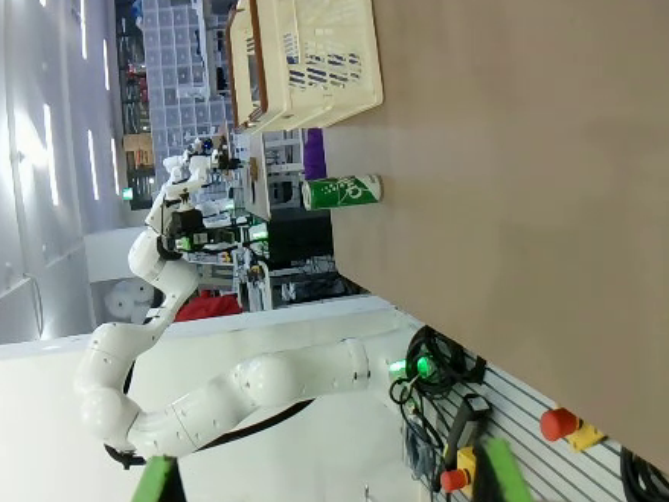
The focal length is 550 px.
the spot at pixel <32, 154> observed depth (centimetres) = 396.5
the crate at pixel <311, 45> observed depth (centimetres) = 85.1
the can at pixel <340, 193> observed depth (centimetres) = 95.0
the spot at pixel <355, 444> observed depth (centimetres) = 225.8
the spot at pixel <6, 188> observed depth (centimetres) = 340.4
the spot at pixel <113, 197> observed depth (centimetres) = 621.1
